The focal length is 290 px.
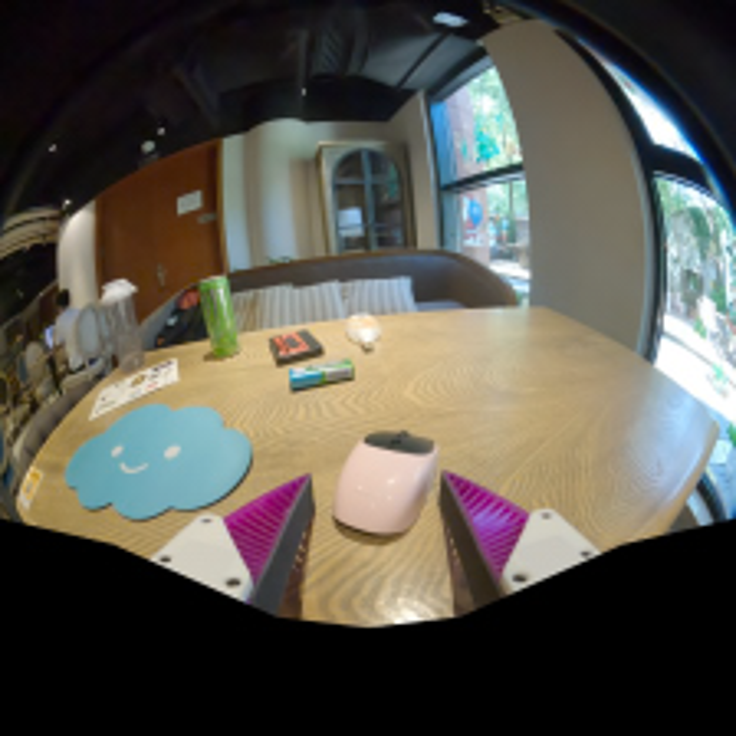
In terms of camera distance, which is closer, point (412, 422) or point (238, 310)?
point (412, 422)

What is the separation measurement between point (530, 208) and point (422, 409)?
1.31 metres

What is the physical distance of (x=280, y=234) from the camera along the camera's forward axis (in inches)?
100.64

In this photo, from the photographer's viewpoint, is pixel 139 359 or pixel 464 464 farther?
pixel 139 359

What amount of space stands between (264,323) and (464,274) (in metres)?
1.01

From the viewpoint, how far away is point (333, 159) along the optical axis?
6.817 ft

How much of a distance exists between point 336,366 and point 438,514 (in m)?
0.24

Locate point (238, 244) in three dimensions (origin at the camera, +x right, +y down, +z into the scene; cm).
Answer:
(-133.1, -125.2, 253.3)

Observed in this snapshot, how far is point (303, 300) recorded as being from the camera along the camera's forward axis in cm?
130.1

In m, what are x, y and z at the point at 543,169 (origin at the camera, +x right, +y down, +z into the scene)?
(0.793, -0.896, 0.863)

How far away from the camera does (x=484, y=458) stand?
0.727 ft

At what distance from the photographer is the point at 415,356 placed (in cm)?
42.6

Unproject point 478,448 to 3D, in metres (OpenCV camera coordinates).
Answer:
(0.097, 0.072, 0.234)

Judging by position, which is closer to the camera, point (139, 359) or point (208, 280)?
point (208, 280)

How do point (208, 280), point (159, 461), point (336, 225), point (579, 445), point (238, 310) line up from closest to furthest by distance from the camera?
point (579, 445) < point (159, 461) < point (208, 280) < point (238, 310) < point (336, 225)

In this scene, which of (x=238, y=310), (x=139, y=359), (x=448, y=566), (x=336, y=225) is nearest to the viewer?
(x=448, y=566)

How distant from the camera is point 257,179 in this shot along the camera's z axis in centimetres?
229.2

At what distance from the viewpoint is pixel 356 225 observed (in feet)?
7.76

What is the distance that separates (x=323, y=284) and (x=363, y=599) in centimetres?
143.9

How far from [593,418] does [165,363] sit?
2.442ft

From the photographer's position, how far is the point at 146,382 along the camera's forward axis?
0.43 meters

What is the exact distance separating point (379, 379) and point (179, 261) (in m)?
3.21

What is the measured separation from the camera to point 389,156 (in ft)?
7.07
